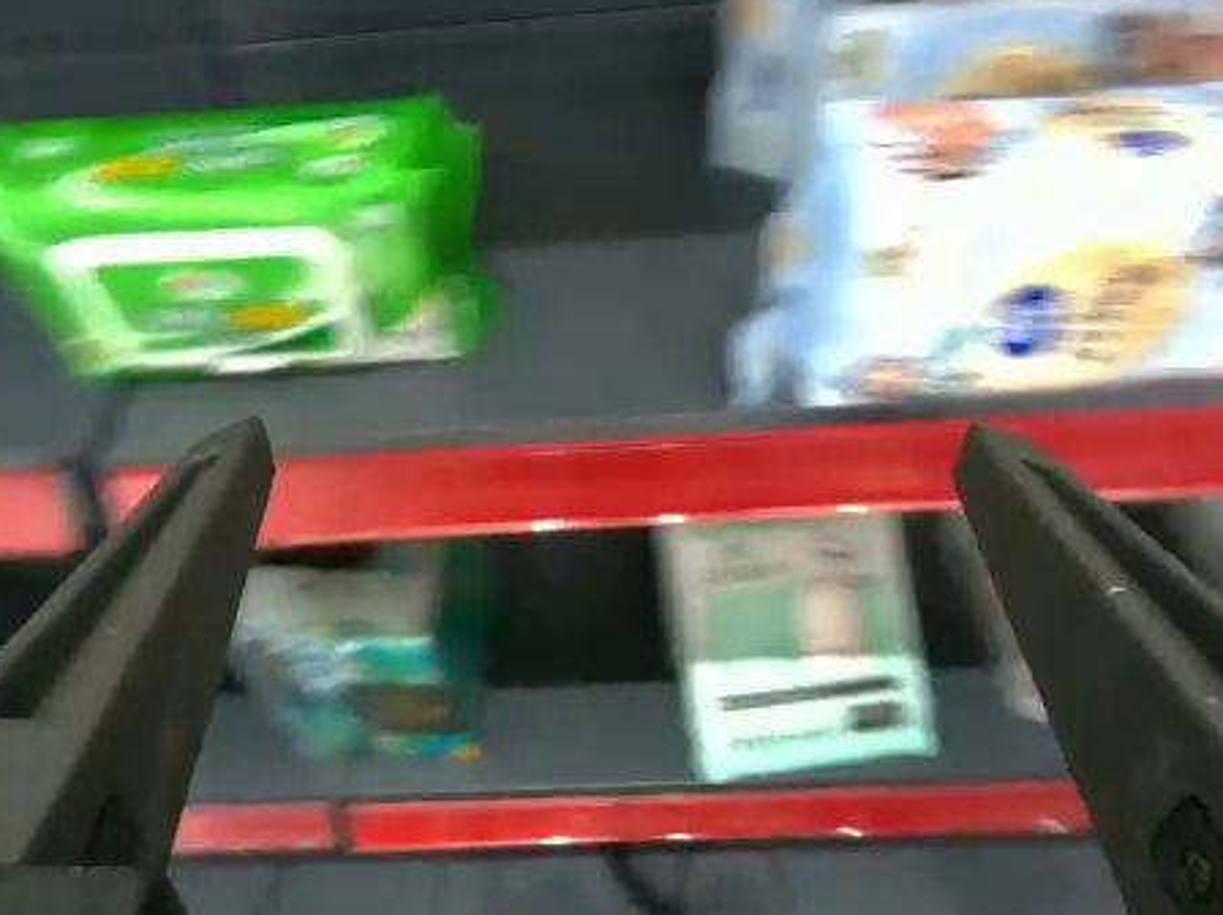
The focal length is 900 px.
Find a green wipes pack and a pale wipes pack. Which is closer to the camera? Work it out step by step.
Green wipes pack: pixel (227, 230), depth ≈ 33.9 cm
Pale wipes pack: pixel (1099, 230), depth ≈ 30.4 cm
Compare the depths: 30.4 < 33.9
Answer: pale wipes pack
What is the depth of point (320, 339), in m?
0.38
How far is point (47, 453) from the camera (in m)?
0.38
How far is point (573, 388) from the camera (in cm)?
38.8
